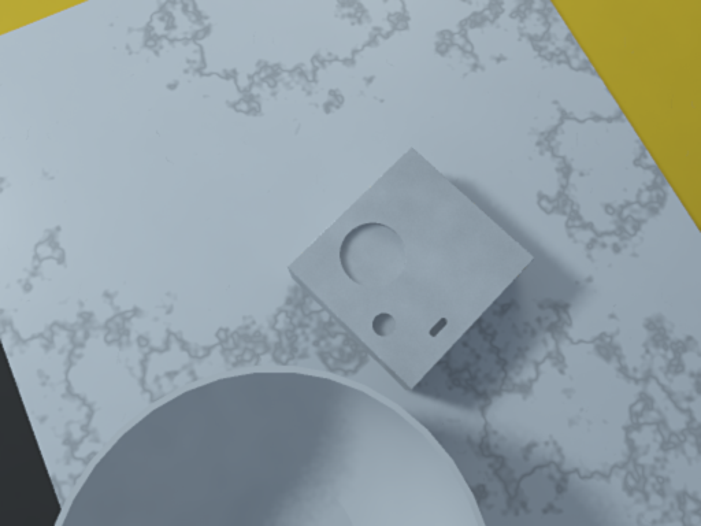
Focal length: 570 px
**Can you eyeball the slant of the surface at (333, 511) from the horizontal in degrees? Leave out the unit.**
0

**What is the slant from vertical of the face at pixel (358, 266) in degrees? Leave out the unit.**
90

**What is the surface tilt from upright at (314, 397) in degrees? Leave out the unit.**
30

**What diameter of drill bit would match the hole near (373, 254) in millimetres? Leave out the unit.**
38

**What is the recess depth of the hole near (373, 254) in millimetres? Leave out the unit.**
3

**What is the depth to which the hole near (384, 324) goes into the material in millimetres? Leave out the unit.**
5

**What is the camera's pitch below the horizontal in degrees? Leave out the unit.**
77

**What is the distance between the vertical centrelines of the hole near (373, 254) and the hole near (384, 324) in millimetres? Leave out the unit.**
40

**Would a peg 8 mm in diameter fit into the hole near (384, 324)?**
Yes.

